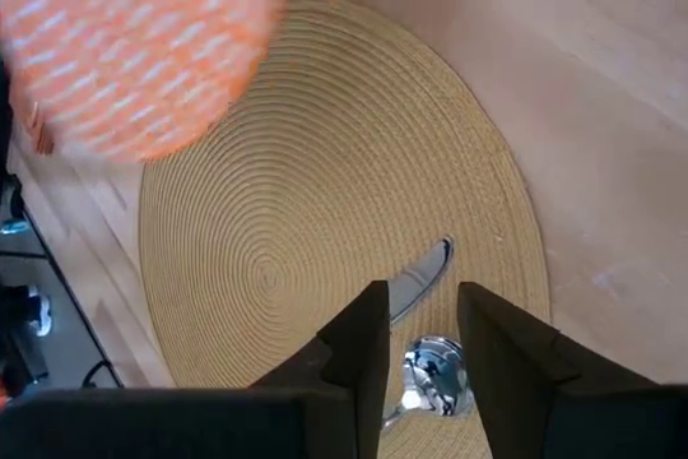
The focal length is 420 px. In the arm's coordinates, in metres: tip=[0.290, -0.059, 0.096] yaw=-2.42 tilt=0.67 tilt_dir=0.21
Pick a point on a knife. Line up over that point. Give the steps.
Knife: at (418, 278)
Spot straight below the gripper: (536, 262)
Gap right in the image ~ -0.062 m
Gap up in the image ~ -0.013 m
Image right, in the arm's axes = (cos(yaw), sin(yaw)) = (cos(-2.42), sin(-2.42)) = (-0.751, -0.661)
Image up, in the arm's axes = (-sin(yaw), cos(yaw)) = (0.661, -0.751)
Move = gap right * image right + gap up * image up = -0.062 * (-0.751, -0.661) + (-0.013) * (0.661, -0.751) = (0.038, 0.051) m
Goal = tip + move = (0.290, -0.059) + (0.038, 0.051) = (0.328, -0.008) m
Length of the move = sqrt(0.038**2 + 0.051**2) = 0.064 m
Already lined up (within 0.02 m)? 0.064 >= 0.02, so no
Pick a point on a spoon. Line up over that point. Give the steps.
Spoon: at (437, 393)
Spot straight below the gripper: (536, 262)
Gap right in the image ~ -0.045 m
Gap up in the image ~ -0.069 m
Image right, in the arm's axes = (cos(yaw), sin(yaw)) = (cos(-2.42), sin(-2.42)) = (-0.751, -0.661)
Image up, in the arm's axes = (-sin(yaw), cos(yaw)) = (0.661, -0.751)
Move = gap right * image right + gap up * image up = -0.045 * (-0.751, -0.661) + (-0.069) * (0.661, -0.751) = (-0.012, 0.082) m
Goal = tip + move = (0.290, -0.059) + (-0.012, 0.082) = (0.278, 0.023) m
Length of the move = sqrt((-0.012)**2 + 0.082**2) = 0.083 m
Already lined up (within 0.02 m)? 0.083 >= 0.02, so no
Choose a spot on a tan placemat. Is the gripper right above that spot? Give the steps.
Tan placemat: at (353, 165)
Spot straight below the gripper: (536, 262)
Gap right in the image ~ -0.104 m
Gap up in the image ~ 0.050 m
Image right, in the arm's axes = (cos(yaw), sin(yaw)) = (cos(-2.42), sin(-2.42)) = (-0.751, -0.661)
Image up, in the arm's axes = (-sin(yaw), cos(yaw)) = (0.661, -0.751)
Move = gap right * image right + gap up * image up = -0.104 * (-0.751, -0.661) + 0.050 * (0.661, -0.751) = (0.111, 0.031) m
Goal = tip + move = (0.290, -0.059) + (0.111, 0.031) = (0.401, -0.028) m
Length of the move = sqrt(0.111**2 + 0.031**2) = 0.115 m
Lined up (within 0.02 m)? 0.115 >= 0.02, so no
